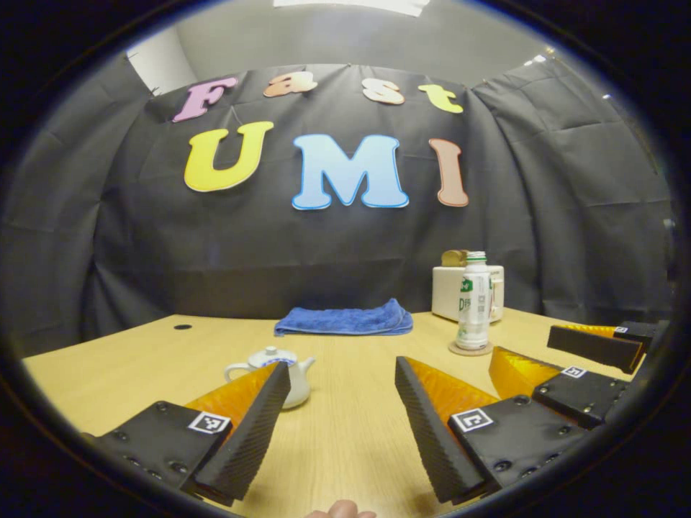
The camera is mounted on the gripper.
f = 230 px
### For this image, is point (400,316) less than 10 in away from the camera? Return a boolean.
false

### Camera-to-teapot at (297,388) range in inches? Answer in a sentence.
The distance between the lens and the teapot at (297,388) is 9.4 in.

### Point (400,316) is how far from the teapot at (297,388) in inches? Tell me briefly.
Straight-line distance, the teapot at (297,388) to point (400,316): 16.0 in.

